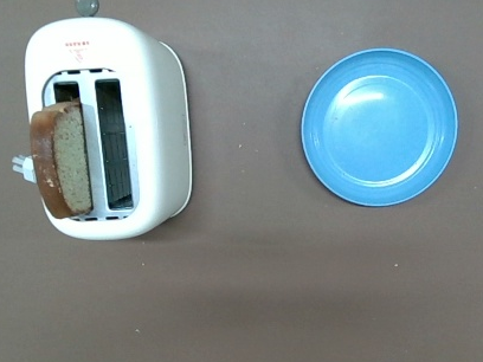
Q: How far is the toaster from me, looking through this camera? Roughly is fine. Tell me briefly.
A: Maybe 44 centimetres.
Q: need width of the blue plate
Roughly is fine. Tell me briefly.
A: The blue plate: about 20 centimetres.
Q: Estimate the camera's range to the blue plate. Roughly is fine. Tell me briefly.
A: Roughly 60 centimetres.
